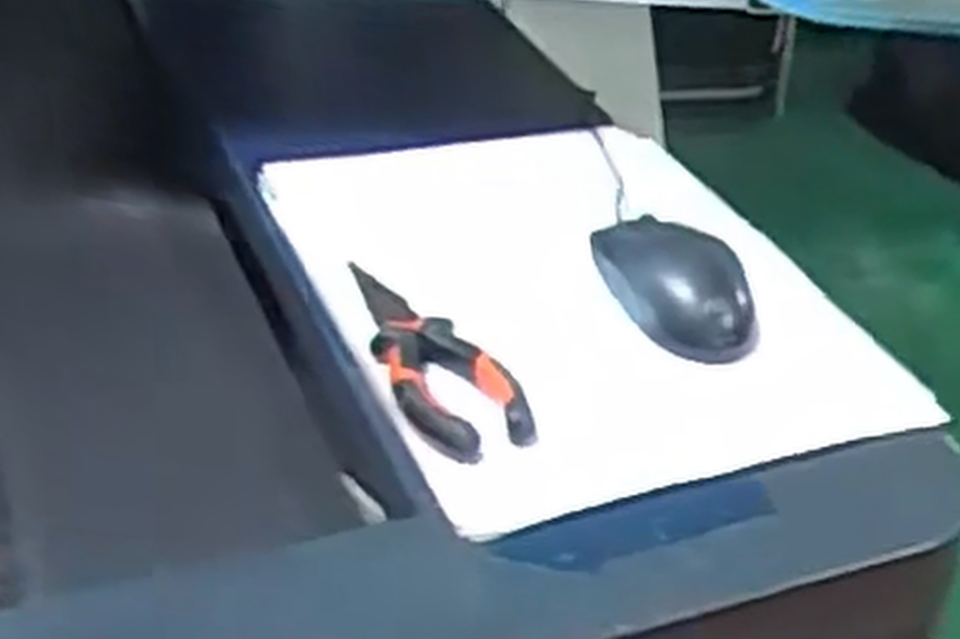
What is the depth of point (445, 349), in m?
0.631
